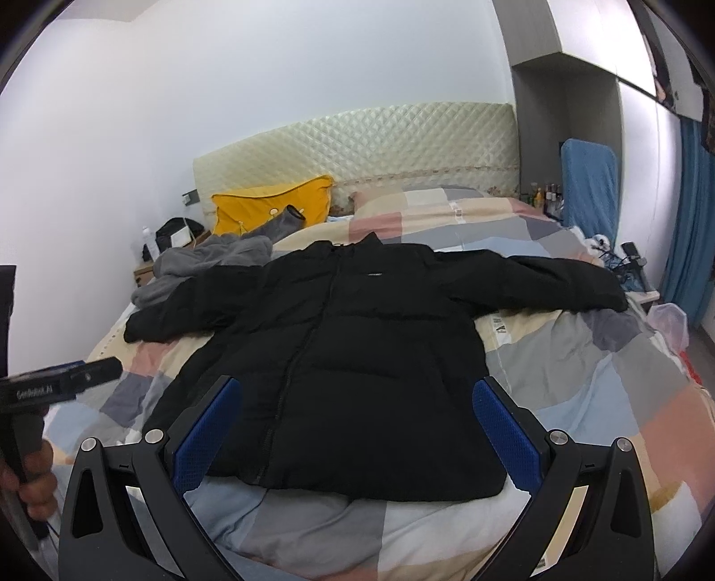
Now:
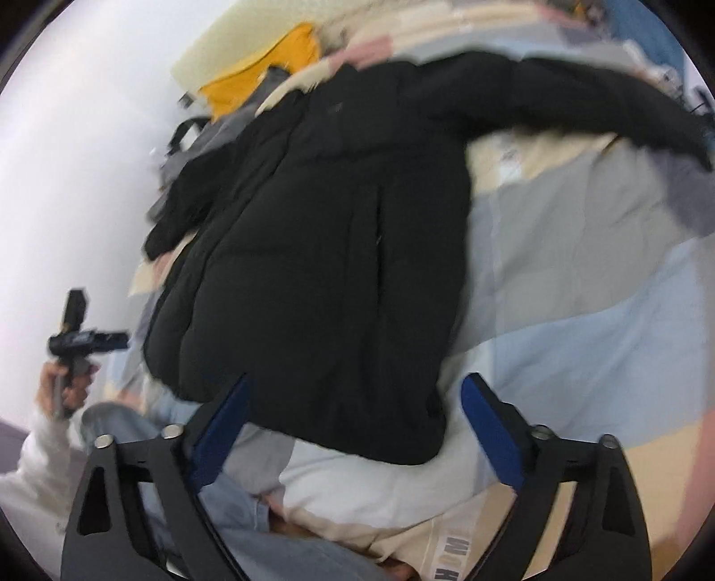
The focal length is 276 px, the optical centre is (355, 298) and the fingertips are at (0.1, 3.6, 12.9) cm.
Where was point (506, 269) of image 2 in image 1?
[514, 388]
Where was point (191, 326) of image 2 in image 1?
[285, 419]
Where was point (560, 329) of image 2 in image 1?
[545, 412]
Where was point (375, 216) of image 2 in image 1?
[435, 362]
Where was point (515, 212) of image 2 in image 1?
[511, 359]
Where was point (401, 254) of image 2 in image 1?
[462, 382]
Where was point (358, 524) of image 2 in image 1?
[463, 553]
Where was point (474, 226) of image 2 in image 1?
[491, 368]
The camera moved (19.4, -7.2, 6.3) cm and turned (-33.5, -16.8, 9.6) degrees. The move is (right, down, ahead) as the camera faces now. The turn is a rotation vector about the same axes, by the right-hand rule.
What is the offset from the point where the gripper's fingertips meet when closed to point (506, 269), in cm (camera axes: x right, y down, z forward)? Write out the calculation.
Match in image 1: (514, 388)
Lens distortion: too large to triangulate
Estimated depth ≈ 19.5 cm
Right of the camera ≈ 12.1 cm
Down from the camera ≈ -2.3 cm
Offset = (right, down, depth) - fingertips = (12.1, -2.3, 19.5) - (0.1, 3.6, 12.9) = (12.0, -5.9, 6.6) cm
Between the fingers? no
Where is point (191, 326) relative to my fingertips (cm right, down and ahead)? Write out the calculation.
Match in image 1: (285, 419)
Lens distortion: too large to triangulate
Estimated depth ≈ 24.6 cm
Right of the camera ≈ -16.8 cm
Down from the camera ≈ 3.0 cm
Offset = (right, down, depth) - fingertips = (-16.8, 3.0, 24.6) - (0.1, 3.6, 12.9) = (-16.9, -0.6, 11.7) cm
Between the fingers? no
